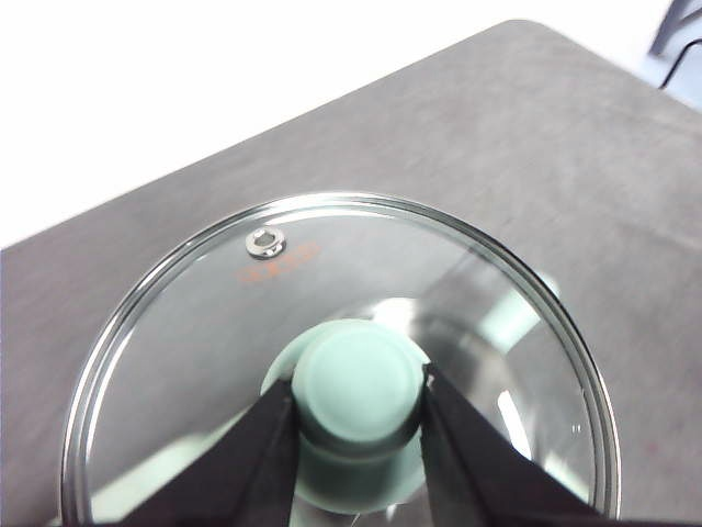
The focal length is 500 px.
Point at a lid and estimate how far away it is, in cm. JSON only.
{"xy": [181, 359], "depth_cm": 15.8}
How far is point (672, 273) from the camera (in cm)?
52.4
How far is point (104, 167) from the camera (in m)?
0.52
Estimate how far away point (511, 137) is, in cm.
63.5
